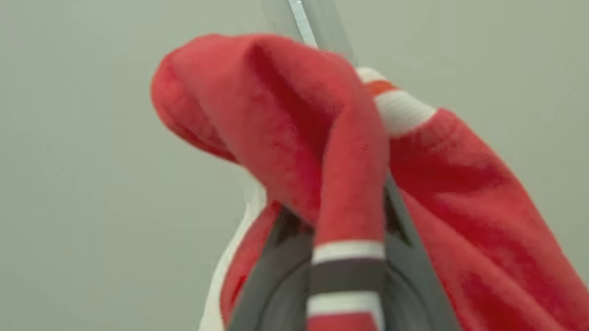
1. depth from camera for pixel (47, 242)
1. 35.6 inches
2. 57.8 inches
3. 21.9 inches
3
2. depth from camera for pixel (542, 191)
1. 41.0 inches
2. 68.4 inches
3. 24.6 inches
3
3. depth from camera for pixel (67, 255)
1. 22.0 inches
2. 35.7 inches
1
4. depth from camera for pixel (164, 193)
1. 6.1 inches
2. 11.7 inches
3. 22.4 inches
3
